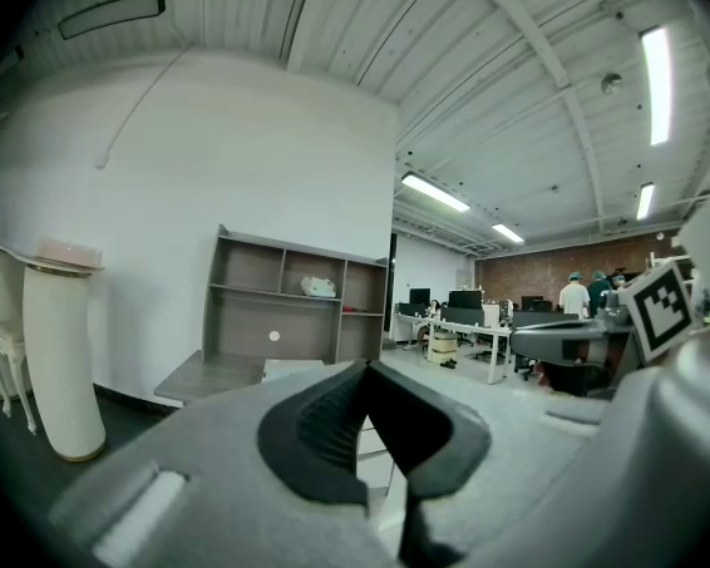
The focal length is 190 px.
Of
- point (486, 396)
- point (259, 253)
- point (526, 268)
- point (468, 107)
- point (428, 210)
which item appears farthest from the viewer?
point (526, 268)

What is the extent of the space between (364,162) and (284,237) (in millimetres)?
773

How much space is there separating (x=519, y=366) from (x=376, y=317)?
10.128 ft

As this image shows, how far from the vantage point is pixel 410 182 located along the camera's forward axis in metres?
1.99

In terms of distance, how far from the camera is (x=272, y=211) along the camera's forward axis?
3.090ft

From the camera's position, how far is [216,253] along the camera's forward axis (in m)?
0.74

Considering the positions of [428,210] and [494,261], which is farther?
[494,261]

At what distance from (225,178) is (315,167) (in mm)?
522

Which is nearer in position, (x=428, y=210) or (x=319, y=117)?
(x=319, y=117)

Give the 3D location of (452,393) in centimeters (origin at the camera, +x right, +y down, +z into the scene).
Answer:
(115.1, 134.6, 196.6)

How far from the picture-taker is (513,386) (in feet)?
6.17

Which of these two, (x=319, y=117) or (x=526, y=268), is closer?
(x=319, y=117)

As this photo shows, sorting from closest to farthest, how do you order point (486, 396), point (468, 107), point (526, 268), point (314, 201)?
point (314, 201)
point (468, 107)
point (486, 396)
point (526, 268)

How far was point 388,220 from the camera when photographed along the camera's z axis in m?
1.24

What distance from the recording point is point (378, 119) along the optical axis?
1.24 meters

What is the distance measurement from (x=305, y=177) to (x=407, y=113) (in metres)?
1.44

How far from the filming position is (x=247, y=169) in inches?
34.60

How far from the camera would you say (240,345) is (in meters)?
0.87

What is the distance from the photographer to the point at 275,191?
37.25 inches

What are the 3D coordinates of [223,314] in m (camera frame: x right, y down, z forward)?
(-0.646, 0.153, 0.843)

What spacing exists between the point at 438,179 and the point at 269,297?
2833mm

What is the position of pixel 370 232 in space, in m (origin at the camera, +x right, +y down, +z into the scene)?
(0.098, -0.330, 1.181)

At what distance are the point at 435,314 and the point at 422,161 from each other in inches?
101.01
